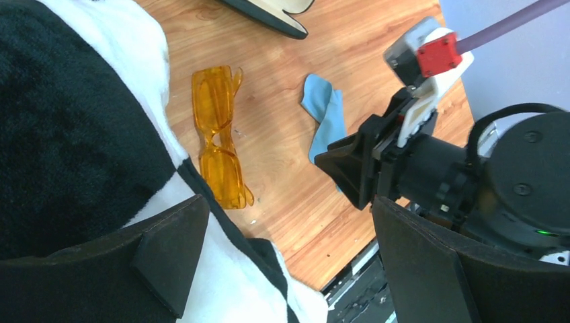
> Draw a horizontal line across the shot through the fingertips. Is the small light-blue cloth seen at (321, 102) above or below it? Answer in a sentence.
In the shot, the small light-blue cloth seen at (321, 102) is above the fingertips.
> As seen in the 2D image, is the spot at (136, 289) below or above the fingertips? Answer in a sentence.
The spot at (136, 289) appears below the fingertips in the 2D image.
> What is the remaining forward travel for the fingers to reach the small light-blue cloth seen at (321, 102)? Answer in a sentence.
The remaining forward travel before the fingers are even with the small light-blue cloth is 22.0 cm.
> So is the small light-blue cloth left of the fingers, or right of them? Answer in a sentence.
Relative to the gripper, the small light-blue cloth is on the right.
